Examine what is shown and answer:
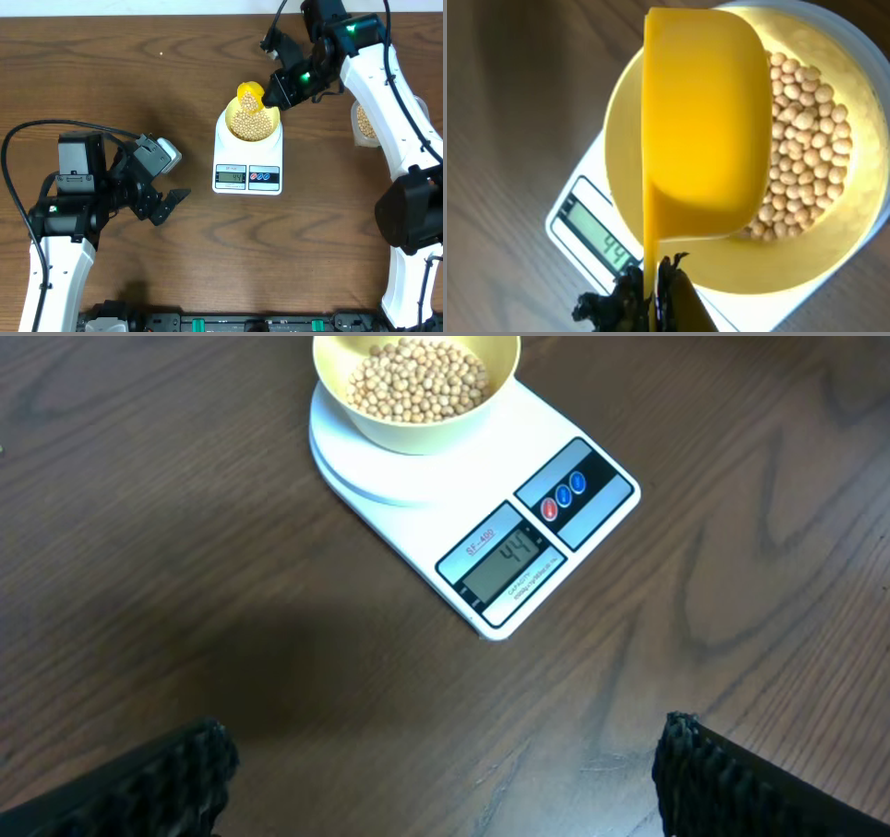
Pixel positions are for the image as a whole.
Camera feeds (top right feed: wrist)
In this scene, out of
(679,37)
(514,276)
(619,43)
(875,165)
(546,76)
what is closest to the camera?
(679,37)

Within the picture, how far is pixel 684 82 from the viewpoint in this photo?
9.9cm

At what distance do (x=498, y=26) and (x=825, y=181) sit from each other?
0.860 ft

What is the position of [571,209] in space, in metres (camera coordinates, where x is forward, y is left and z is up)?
(0.293, 0.066, -0.029)

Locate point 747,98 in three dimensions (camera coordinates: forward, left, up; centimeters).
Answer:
(10.2, -1.8, 1.6)

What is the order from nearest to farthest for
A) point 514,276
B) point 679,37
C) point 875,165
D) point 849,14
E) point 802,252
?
1. point 679,37
2. point 875,165
3. point 802,252
4. point 849,14
5. point 514,276

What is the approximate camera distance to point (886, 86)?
0.196 metres

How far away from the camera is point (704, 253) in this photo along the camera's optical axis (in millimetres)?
207

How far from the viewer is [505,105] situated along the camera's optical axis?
32.9cm

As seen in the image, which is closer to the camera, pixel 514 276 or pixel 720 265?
pixel 720 265

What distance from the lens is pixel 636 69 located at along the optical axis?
195mm

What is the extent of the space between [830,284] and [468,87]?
30.0cm

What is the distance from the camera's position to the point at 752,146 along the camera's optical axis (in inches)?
3.98

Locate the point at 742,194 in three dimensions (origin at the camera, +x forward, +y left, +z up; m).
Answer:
(0.101, -0.017, -0.006)

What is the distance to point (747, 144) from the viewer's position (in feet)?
0.330

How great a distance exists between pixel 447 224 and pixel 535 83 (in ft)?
0.513

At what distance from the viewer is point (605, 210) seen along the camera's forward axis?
28.0 cm

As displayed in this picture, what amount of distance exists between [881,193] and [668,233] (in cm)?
9.5

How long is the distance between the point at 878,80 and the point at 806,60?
1.26 inches

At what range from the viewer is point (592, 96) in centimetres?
29.8

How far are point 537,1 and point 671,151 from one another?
259 mm

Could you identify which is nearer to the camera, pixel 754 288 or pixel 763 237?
pixel 754 288
